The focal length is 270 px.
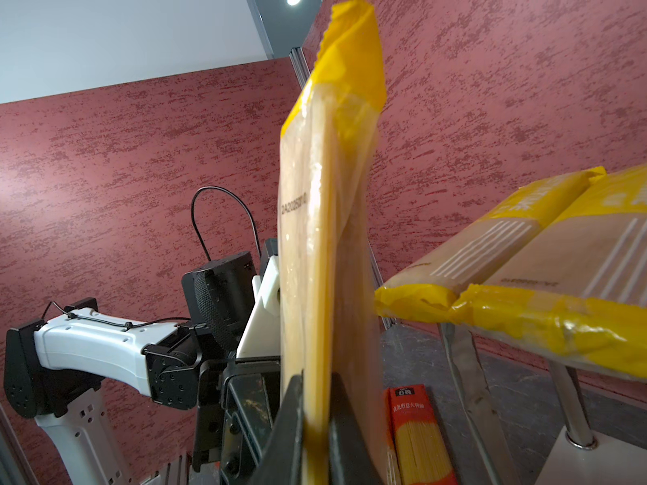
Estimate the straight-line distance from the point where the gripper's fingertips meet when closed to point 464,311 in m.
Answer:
0.111

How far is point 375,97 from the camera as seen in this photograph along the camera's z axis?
9.0 centimetres

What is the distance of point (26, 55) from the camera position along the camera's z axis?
2.072ft

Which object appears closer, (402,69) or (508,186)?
(508,186)

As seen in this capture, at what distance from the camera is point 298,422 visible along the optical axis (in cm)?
7.2

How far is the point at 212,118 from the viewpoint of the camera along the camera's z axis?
79.7 cm

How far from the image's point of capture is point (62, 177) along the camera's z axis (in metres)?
0.642

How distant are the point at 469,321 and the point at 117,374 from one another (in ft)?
1.157

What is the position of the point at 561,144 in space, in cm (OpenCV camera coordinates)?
(35.7, -13.9, 42.5)

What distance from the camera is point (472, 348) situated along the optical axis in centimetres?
26.3

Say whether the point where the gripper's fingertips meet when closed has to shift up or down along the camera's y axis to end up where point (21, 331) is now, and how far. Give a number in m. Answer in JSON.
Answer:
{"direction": "down", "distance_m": 0.052}

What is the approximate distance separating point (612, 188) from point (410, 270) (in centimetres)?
17.4

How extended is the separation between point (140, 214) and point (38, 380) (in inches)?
18.46

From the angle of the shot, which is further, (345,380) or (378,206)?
(378,206)

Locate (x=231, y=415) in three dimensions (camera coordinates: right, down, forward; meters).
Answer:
(-0.056, 0.097, 0.165)

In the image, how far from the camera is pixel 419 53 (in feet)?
1.805

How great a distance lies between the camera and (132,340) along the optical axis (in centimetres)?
29.6

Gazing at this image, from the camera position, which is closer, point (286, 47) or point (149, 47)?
point (149, 47)

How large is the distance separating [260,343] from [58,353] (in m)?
0.309

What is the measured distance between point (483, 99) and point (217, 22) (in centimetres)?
81.4

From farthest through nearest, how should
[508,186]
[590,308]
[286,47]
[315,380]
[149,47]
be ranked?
[286,47]
[149,47]
[508,186]
[590,308]
[315,380]

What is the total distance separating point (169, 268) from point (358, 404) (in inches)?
30.47

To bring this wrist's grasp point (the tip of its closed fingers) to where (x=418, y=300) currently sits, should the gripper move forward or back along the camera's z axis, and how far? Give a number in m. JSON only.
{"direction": "forward", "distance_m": 0.101}

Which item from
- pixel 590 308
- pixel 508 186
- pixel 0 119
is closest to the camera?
pixel 590 308

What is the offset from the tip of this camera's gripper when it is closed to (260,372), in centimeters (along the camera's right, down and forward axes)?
(-3.6, 3.1, 8.3)

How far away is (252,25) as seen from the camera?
87.4 cm

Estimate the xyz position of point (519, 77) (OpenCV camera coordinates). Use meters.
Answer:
(0.303, -0.241, 0.433)
